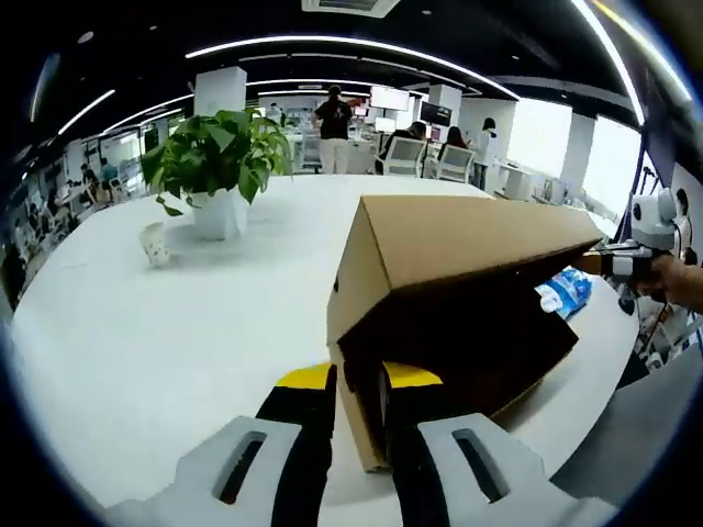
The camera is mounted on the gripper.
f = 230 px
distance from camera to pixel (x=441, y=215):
10.1 cm
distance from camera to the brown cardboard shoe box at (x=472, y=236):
9.7 cm
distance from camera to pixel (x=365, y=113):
515.2 cm
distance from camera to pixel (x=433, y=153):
338.8 cm
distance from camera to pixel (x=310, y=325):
31.3 cm
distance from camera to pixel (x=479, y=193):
105.1 cm
